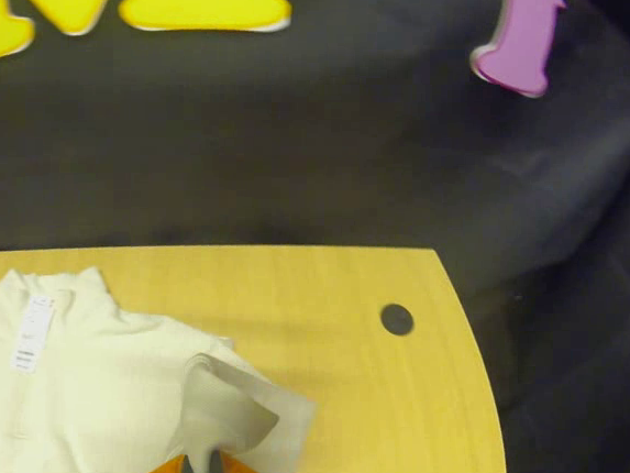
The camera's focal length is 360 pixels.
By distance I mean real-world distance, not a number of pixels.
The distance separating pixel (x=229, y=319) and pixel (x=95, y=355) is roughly 7.2in.
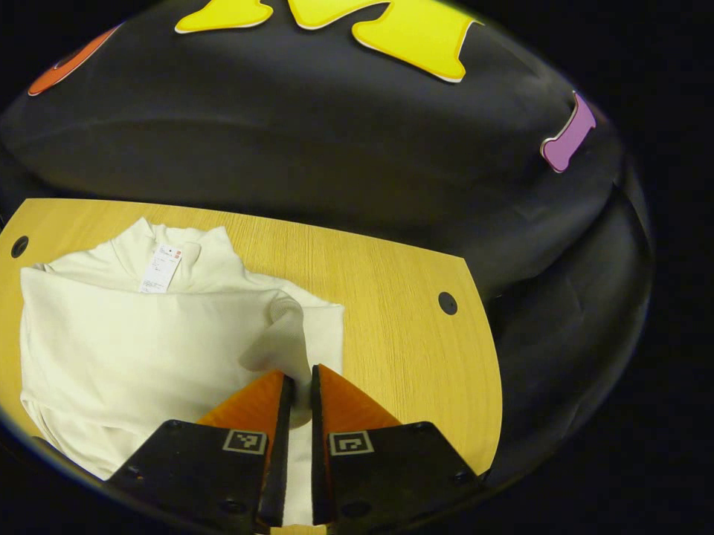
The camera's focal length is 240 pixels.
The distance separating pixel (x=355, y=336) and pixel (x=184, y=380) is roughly 9.1in.
